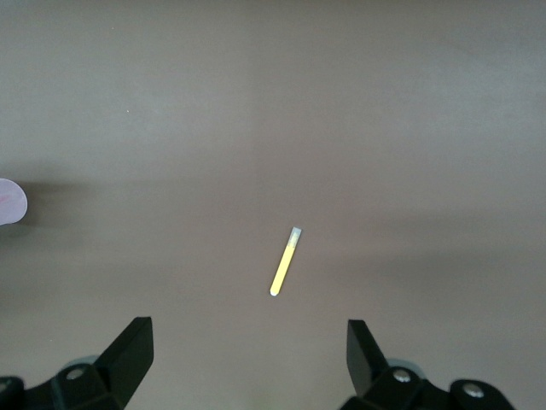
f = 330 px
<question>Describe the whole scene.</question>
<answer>A slim yellow stick-like object with a pale whitish end lies on a plain greyish-beige surface. Part of a pale pinkish-lilac rounded object shows at the left edge, casting a soft shadow. Two black gripper fingers reach in from the bottom of the view.</answer>
<question>distance the point at <112, 164> and the spot seen at <10, 202>
(in inches) Return JSON.</question>
<answer>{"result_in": 7.1}</answer>
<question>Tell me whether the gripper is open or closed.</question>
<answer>The gripper is open, with its two black fingers spread wide apart.</answer>
<question>Next, the distance between the point at <504, 359> and the point at <290, 222>. (in inches) Return JSON.</question>
<answer>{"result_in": 19.1}</answer>
<question>At what distance from the camera does the spot seen at <10, 202> appear in inches? Return JSON.</question>
<answer>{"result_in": 22.2}</answer>
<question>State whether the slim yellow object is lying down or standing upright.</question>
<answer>Lying down</answer>
